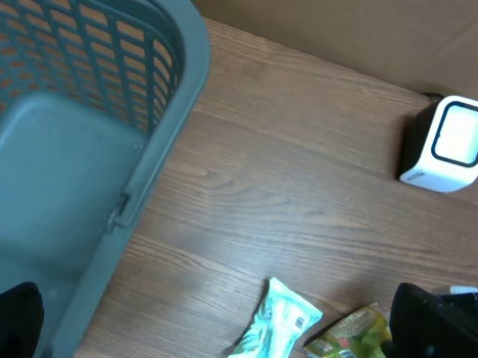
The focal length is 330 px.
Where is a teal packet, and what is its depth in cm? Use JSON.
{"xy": [287, 315], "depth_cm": 43.7}
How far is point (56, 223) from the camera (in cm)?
46.0
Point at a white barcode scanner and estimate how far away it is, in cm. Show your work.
Location: (450, 131)
Endpoints: (431, 190), (462, 97)
Size in the image = √((462 − 431)² + (190 − 97)²) = 98 px
Physical size ≈ 14.1 cm
Depth = focal length × physical size ÷ size in the image = 330 × 14.1 ÷ 98 = 47.5 cm
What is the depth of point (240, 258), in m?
0.480
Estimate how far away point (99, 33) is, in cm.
32.8
